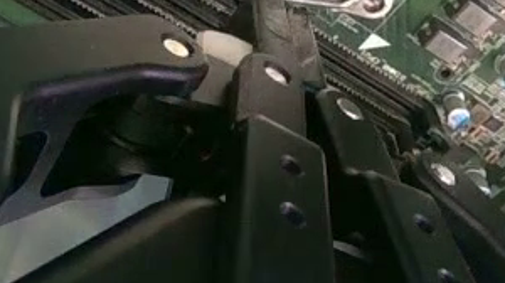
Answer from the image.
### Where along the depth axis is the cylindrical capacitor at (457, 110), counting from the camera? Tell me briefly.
7.4 inches from the camera.

